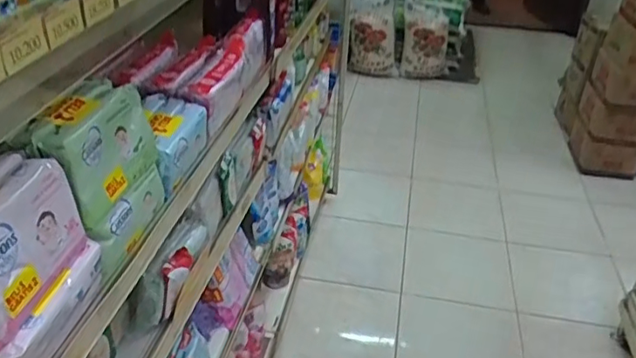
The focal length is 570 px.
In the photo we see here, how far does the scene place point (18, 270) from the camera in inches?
18.09

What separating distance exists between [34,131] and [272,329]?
120.6 cm

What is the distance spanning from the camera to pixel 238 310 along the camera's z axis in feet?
4.176

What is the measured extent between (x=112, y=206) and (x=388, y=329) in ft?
5.363

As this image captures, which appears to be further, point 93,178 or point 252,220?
point 252,220

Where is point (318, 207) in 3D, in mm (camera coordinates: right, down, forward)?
(3, 114, 2292)

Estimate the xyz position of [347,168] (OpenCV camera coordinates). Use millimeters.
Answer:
(131, -48, 2542)

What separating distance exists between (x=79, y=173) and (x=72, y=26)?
146 mm

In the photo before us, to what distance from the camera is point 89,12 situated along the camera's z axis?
49.4 cm

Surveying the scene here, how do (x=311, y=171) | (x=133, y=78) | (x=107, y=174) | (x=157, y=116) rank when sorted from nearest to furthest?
1. (x=107, y=174)
2. (x=157, y=116)
3. (x=133, y=78)
4. (x=311, y=171)

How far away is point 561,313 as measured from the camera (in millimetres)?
1984

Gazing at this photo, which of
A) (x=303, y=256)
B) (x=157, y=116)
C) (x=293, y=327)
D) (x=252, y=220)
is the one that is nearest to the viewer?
(x=157, y=116)

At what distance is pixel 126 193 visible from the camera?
2.080 feet

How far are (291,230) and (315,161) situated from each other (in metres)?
0.490

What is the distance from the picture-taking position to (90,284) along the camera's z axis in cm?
55.1

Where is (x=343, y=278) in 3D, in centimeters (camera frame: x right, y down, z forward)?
(9.0, 35.5, 205.0)

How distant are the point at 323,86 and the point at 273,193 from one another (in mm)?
711

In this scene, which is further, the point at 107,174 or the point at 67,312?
the point at 107,174

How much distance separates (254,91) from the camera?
1.147 metres

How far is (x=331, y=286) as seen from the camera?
80.10 inches

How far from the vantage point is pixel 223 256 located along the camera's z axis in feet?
4.063

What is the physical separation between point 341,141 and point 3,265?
6.776ft
